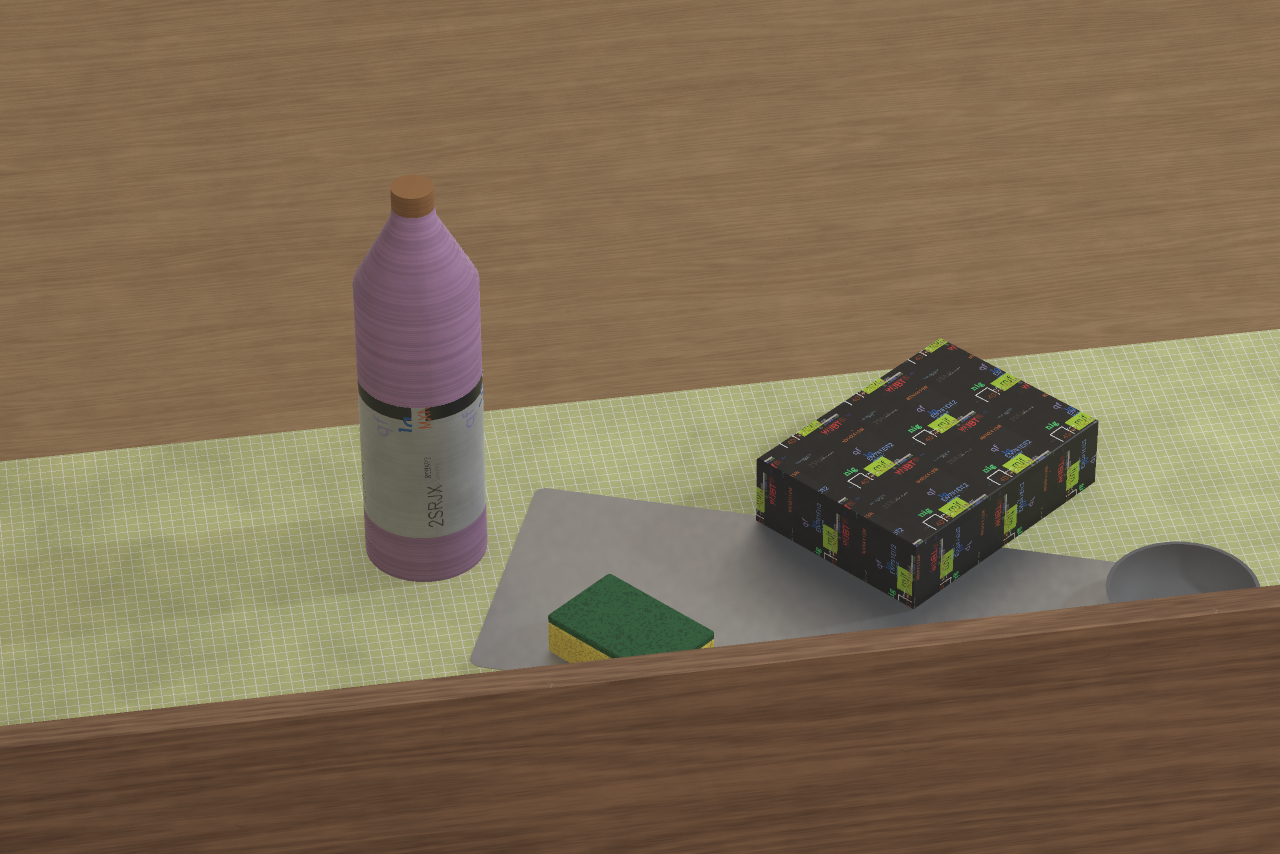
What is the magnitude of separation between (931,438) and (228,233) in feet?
6.238

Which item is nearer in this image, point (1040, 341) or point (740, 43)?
point (1040, 341)

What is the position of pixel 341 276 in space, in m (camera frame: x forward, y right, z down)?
(5.258, -0.319, -0.161)

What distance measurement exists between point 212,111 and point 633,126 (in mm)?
474

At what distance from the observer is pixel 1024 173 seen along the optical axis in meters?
5.408

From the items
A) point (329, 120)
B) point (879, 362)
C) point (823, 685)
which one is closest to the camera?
point (823, 685)

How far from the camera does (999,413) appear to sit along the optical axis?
140.80 inches

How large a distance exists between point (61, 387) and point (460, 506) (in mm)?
1684

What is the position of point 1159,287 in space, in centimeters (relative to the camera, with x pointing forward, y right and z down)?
(523.2, 55.3, -14.8)

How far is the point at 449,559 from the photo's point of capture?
3508 millimetres

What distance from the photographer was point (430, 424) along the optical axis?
343.3cm

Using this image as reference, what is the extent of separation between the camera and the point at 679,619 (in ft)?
11.243

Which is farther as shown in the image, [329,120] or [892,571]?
[329,120]

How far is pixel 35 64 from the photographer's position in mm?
5598

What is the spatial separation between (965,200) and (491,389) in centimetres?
61.4

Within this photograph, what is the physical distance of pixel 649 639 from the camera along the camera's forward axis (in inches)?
134.23

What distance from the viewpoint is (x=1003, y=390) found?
11.807ft
